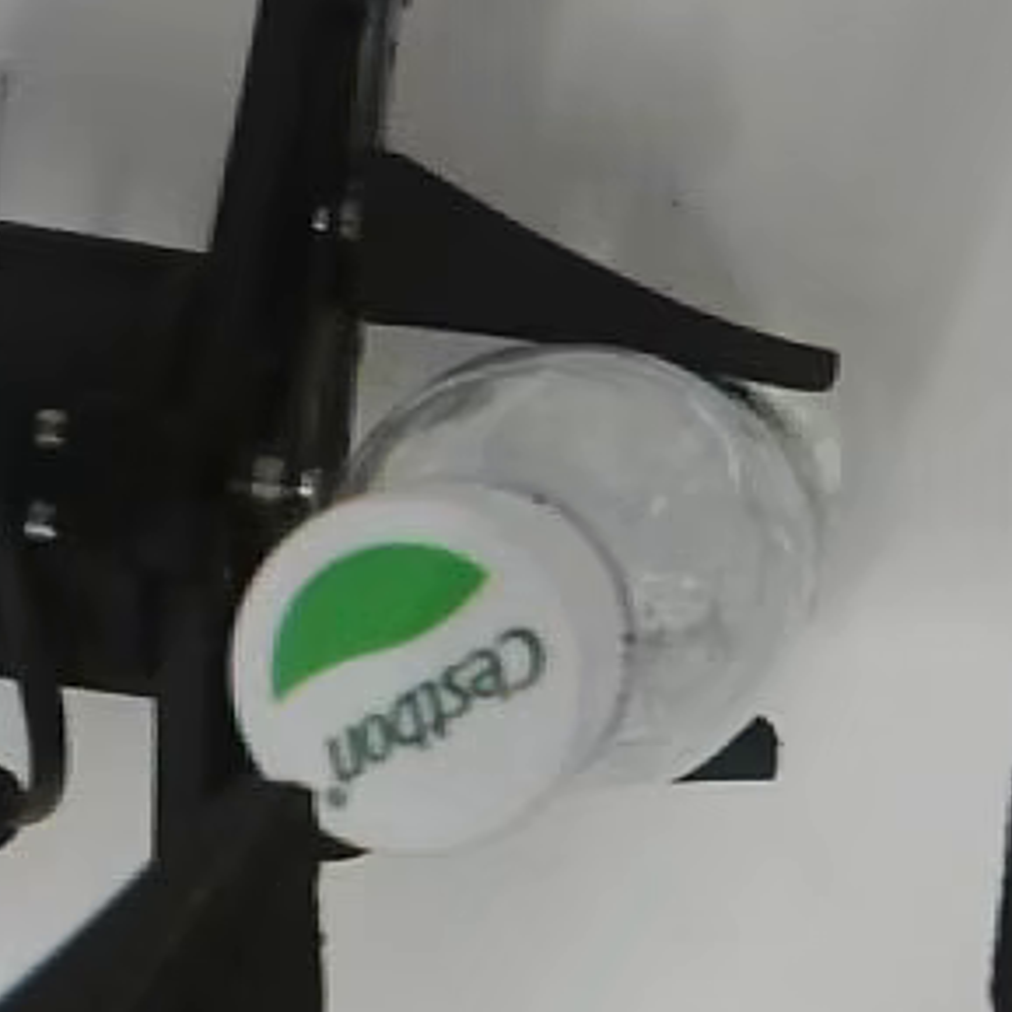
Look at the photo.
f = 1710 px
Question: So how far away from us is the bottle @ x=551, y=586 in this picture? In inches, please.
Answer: 5.2 inches.

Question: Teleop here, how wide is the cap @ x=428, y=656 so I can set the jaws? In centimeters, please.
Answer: 3.1 centimeters.

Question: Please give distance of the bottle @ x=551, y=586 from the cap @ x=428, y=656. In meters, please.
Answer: 0.011 meters.

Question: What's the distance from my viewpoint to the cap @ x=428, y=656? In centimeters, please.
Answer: 13.4 centimeters.

